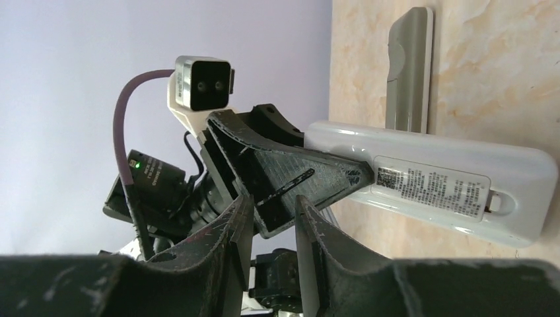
What's the distance from my viewpoint to the spot at pixel <128, 55>, in cm?
Answer:
Depth: 65.4 centimeters.
What's the distance from my viewpoint to the spot at pixel <242, 57>, in cm?
Answer:
Depth: 66.0 centimeters.
What's the distance from my viewpoint to the spot at pixel <85, 76>, in cm?
Answer:
Depth: 66.2 centimeters.
What's the distance from my viewpoint to the spot at pixel <72, 191>, in cm?
Answer:
Depth: 72.9 centimeters.
What's the distance from my viewpoint to the spot at pixel <187, 299>, in cm?
Answer:
Depth: 5.0 centimeters.
